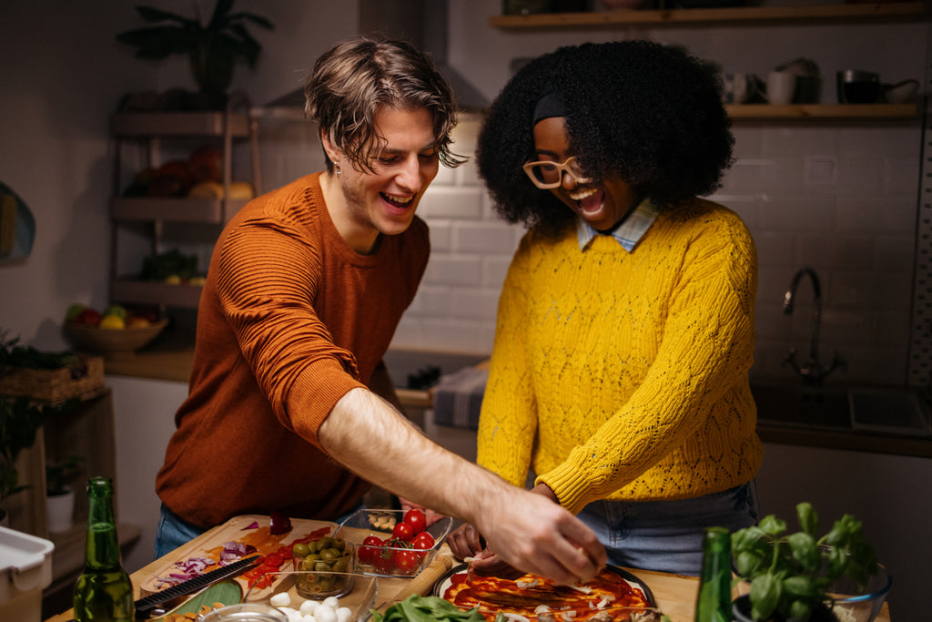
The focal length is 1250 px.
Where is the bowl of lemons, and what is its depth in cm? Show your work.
Location: (110, 331)
Endpoints: (65, 329), (162, 331)
Size in pixels = sqrt((162 - 65)^2 + (331 - 329)^2) = 97 px
Actual size: about 24.8 cm
Depth = focal length * actual size / size in pixels = 1250 * 24.8 / 97 = 319.6 cm
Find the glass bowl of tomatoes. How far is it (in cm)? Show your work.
Location: (393, 540)
Endpoints: (335, 536), (442, 541)
Size in pixels = sqrt((442 - 335)^2 + (541 - 536)^2) = 107 px
Actual size: about 14.4 cm
Depth = focal length * actual size / size in pixels = 1250 * 14.4 / 107 = 168.2 cm
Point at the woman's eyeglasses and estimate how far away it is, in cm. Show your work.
Location: (553, 172)
Endpoints: (524, 170), (591, 179)
Size in pixels = sqrt((591 - 524)^2 + (179 - 170)^2) = 68 px
Actual size: about 9.9 cm
Depth = focal length * actual size / size in pixels = 1250 * 9.9 / 68 = 182.0 cm
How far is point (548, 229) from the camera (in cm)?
195.4
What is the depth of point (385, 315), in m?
1.935
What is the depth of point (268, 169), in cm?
345.3
